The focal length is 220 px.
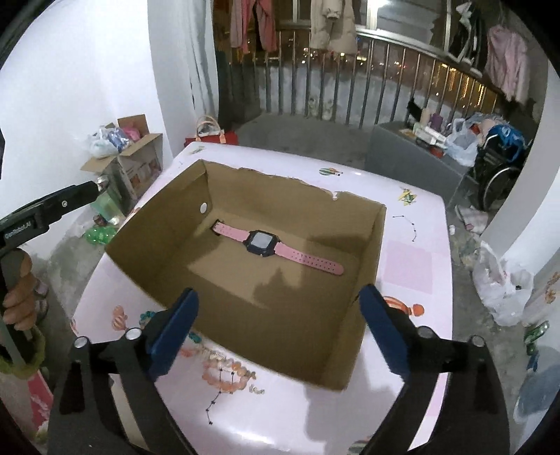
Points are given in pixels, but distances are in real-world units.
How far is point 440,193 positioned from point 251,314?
3.442 feet

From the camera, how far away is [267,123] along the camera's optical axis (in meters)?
2.010

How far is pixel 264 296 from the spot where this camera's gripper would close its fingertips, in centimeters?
17.9

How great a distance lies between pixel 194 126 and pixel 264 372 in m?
1.490

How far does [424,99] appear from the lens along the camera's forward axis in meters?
1.427

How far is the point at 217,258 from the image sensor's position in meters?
0.342

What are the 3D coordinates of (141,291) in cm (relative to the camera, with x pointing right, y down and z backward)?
(-22.7, 9.8, -29.8)

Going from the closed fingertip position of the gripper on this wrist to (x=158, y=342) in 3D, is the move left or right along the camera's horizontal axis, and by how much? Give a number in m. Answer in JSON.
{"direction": "left", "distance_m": 0.045}

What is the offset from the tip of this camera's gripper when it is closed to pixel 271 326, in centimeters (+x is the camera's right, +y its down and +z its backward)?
(-0.9, 9.0, -13.9)

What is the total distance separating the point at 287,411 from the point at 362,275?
0.646ft

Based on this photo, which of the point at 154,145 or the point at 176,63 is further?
the point at 154,145

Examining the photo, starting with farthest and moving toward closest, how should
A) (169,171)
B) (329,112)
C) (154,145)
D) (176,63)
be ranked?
(329,112), (154,145), (176,63), (169,171)

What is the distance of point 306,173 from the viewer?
1.628 ft

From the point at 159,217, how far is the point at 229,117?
1.929 m

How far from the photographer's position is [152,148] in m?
1.192

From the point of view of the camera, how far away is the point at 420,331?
62 millimetres

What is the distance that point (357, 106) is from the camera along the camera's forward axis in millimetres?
1814

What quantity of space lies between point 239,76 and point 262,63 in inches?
12.24

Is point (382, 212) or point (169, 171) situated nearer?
point (382, 212)

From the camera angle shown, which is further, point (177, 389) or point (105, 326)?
point (105, 326)

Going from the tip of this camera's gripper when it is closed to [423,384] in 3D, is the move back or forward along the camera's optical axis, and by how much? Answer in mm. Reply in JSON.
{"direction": "back", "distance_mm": 89}

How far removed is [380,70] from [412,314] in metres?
2.178

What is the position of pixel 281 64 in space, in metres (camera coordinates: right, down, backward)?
(0.049, -1.748, -1.750)

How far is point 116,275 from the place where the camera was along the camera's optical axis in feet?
1.031

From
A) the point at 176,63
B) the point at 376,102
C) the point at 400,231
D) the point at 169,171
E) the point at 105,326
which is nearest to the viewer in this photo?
the point at 105,326

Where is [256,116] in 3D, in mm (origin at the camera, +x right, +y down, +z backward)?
(-229, -1287, -2154)

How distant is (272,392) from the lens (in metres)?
0.210
